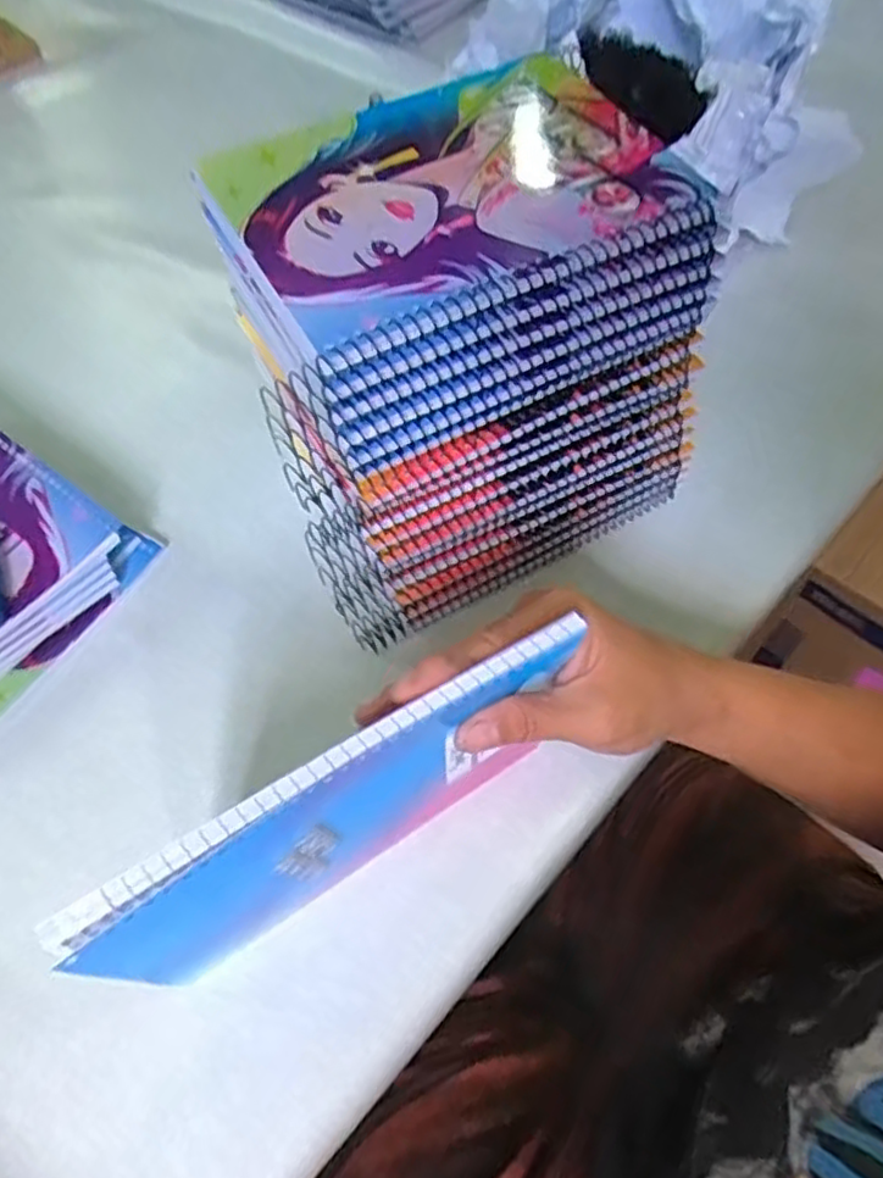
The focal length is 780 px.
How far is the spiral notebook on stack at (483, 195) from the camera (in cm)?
34.8
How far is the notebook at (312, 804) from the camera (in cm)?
30.2
